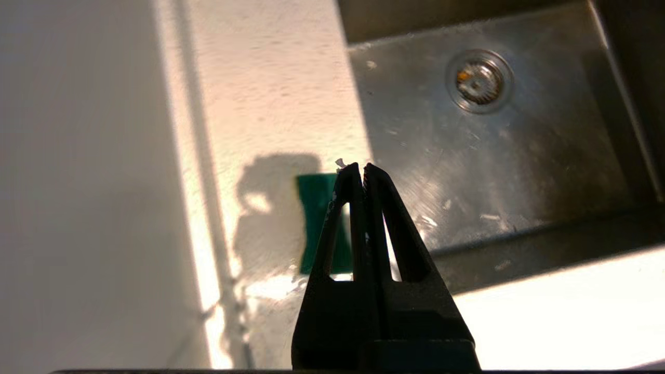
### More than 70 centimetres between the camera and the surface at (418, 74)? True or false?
false

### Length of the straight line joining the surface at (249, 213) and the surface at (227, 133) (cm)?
approximately 8.4 centimetres

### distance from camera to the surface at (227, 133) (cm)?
approximately 33.8 centimetres

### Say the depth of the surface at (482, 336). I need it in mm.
approximately 304 millimetres

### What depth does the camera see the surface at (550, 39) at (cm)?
approximately 56.4 centimetres

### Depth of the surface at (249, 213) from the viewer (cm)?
approximately 32.2 centimetres

